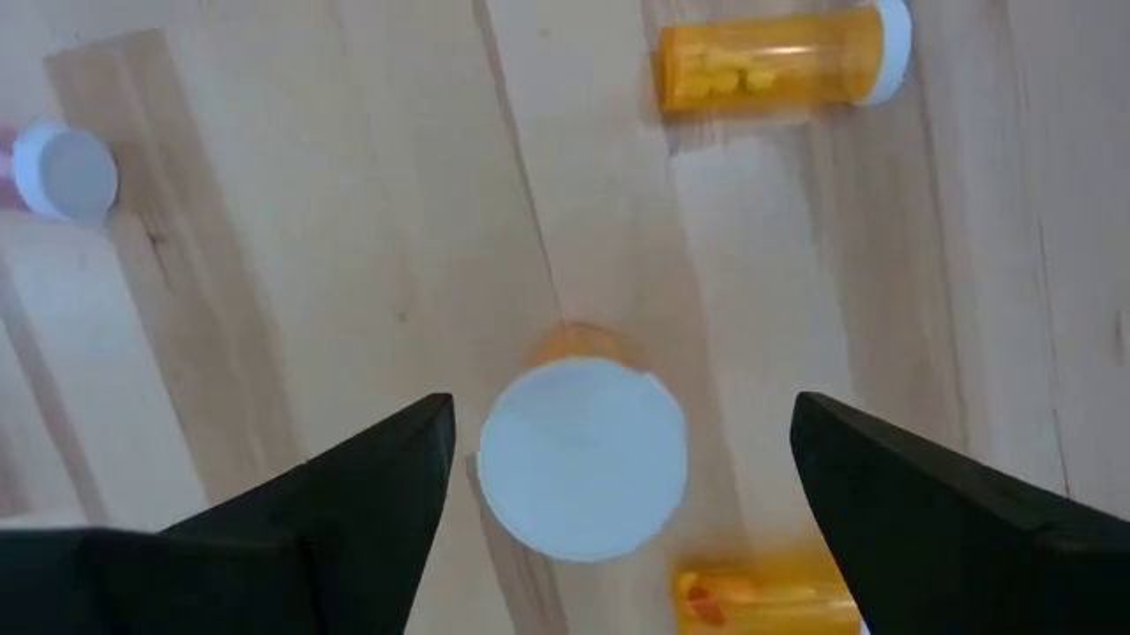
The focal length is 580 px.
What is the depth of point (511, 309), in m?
0.181
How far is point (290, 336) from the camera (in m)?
0.184
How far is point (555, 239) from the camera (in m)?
0.177
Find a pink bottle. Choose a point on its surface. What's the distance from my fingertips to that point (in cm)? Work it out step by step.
Where the fingertips would meet: at (627, 419), depth ≈ 10.9 cm
Pink bottle: at (52, 171), depth ≈ 15.4 cm
Ahead = object depth - fingertip depth = 15.4 - 10.9 = 4.5 cm
Right of the fingertips ≈ -15.1 cm
Down from the fingertips ≈ -5.9 cm
Straight-line distance = √(ahead² + right² + down²) = √(4.5² + (-15.1)² + (-5.9)²) = 16.8 cm
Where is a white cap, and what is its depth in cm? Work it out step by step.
Position in the image: (583, 455)
Edges: (521, 542), (645, 372)
Span in the image = √((645 - 521)² + (542 - 372)²) = 210 px
Physical span ≈ 4.4 cm
Distance = focal length · physical span / span in the image = 580 · 4.4 / 210 = 12.2 cm
